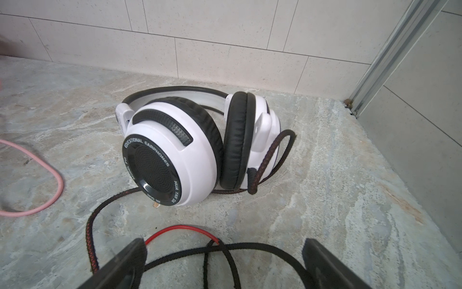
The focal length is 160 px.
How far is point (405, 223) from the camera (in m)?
0.20
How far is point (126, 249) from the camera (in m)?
0.08
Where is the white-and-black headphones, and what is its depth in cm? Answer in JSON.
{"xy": [187, 150], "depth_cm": 12.2}
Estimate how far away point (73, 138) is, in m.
0.24
